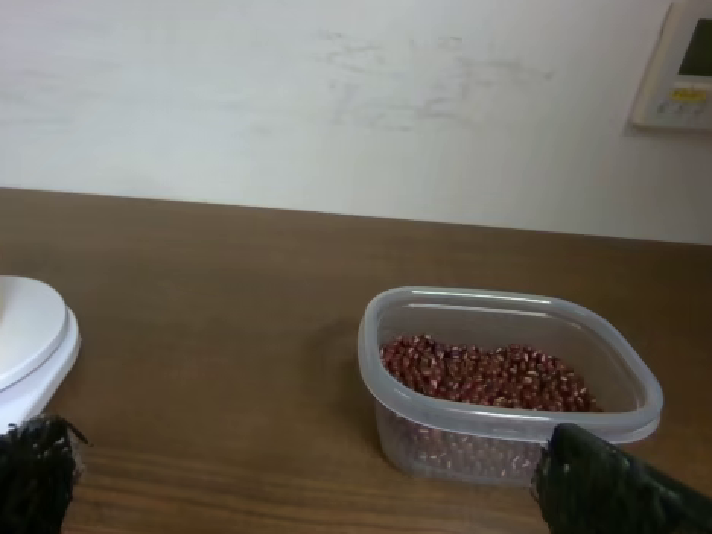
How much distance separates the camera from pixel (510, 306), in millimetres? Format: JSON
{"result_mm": 345}
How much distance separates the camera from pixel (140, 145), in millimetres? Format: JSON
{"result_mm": 580}
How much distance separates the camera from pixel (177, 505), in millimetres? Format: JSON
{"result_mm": 260}
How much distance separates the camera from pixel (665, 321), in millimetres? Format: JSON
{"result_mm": 485}
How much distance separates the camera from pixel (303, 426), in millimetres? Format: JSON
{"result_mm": 320}
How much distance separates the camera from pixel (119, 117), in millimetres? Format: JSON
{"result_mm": 563}
